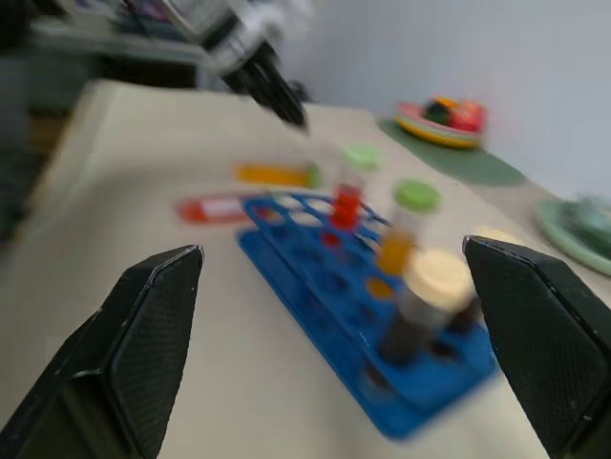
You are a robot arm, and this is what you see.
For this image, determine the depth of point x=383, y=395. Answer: The depth is 24.8 centimetres.
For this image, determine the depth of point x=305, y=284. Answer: The depth is 29.5 centimetres.
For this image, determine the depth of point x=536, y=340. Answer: The depth is 7.2 centimetres.
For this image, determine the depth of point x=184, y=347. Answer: The depth is 8.4 centimetres.
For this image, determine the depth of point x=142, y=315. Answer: The depth is 6.5 centimetres.
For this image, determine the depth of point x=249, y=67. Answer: The depth is 36.7 centimetres.
